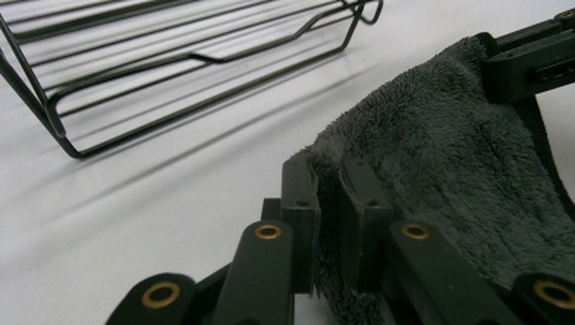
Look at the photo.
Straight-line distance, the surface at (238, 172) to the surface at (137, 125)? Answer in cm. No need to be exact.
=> 6 centimeters
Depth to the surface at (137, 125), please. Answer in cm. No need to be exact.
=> 18 centimeters
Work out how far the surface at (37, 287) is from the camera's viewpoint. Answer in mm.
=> 132 millimeters
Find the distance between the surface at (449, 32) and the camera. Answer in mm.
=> 295 millimeters
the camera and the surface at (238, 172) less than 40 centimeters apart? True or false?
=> true
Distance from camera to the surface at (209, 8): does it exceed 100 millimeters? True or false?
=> true
